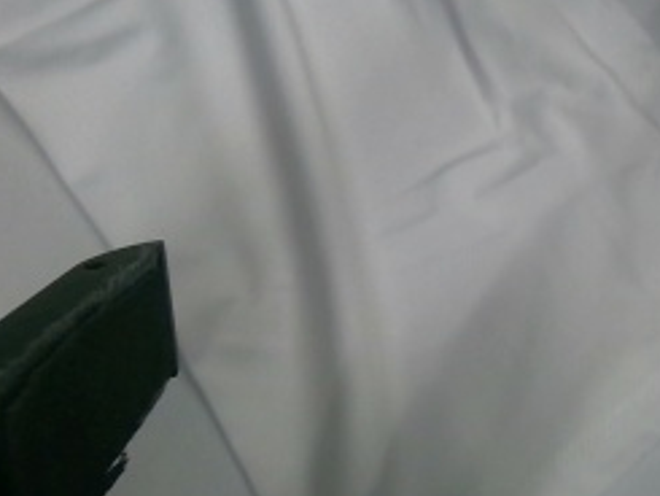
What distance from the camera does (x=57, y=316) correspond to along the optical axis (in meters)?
0.068

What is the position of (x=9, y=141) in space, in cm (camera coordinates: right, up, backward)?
(-10.0, 3.4, -19.6)

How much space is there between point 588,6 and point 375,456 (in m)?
0.176

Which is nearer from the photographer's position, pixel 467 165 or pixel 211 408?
pixel 211 408

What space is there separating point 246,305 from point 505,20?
136 mm

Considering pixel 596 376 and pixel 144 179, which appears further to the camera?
pixel 144 179

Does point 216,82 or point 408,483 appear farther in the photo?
point 216,82

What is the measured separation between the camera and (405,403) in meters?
0.159

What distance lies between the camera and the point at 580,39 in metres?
0.200

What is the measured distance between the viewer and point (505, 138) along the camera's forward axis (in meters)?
0.187

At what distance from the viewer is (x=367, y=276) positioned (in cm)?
17.3

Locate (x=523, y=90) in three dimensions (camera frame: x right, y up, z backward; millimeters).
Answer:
(67, 55, -194)

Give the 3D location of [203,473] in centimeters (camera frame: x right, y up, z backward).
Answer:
(-3.1, -5.7, -15.6)

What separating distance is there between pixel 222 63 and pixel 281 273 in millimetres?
79

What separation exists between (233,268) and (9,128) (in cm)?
8.8

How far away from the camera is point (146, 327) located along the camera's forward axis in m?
0.081

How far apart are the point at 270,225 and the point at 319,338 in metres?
0.038

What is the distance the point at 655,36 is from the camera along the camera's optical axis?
200 millimetres

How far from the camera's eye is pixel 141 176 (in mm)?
189

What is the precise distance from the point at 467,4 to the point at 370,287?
11.4 centimetres

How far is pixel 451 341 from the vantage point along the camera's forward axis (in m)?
0.164
